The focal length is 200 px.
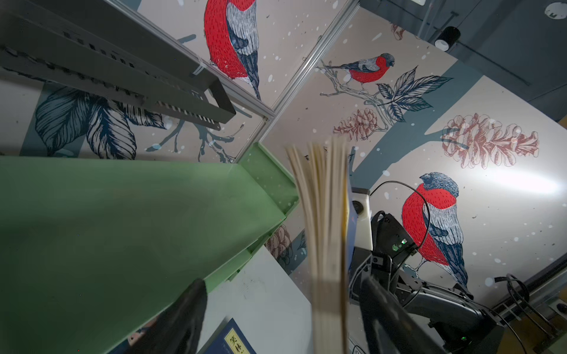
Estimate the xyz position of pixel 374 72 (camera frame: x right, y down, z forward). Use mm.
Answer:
(345, -349, 746)

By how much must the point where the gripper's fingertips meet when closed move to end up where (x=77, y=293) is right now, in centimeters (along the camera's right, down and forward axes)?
(-15.5, 3.6, 5.8)

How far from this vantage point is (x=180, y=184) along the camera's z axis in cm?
32.9

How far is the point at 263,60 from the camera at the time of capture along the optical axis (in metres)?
0.678

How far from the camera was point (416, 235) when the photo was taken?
70.0cm

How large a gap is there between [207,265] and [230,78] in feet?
1.783

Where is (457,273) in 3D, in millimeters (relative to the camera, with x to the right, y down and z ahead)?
(586, 316, 666)

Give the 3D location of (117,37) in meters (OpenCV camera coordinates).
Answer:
(-0.278, -0.214, 0.336)

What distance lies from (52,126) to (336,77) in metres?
0.834

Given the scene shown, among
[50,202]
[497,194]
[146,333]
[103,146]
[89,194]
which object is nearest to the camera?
[146,333]

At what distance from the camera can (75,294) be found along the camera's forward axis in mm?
150

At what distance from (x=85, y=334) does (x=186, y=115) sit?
334mm

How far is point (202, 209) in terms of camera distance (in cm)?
31.8

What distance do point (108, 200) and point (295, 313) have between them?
26.68 inches

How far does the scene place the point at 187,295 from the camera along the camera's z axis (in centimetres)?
8.0

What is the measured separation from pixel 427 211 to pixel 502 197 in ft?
0.658

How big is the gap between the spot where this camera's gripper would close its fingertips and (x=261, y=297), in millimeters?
642

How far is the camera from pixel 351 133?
0.778 m

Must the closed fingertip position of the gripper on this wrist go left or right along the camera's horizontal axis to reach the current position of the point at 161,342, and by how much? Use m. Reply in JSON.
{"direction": "left", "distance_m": 0.036}

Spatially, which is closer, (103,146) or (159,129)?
(103,146)

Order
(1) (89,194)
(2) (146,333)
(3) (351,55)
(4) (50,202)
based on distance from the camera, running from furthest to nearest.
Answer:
1. (3) (351,55)
2. (1) (89,194)
3. (4) (50,202)
4. (2) (146,333)

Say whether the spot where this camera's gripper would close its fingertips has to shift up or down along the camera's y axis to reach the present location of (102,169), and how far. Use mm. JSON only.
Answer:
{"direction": "up", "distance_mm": 55}

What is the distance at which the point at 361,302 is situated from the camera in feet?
0.307

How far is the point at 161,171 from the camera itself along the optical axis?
0.321m

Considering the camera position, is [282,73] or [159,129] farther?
[282,73]

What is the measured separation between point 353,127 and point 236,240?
0.631 m

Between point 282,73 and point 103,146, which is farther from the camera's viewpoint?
point 282,73
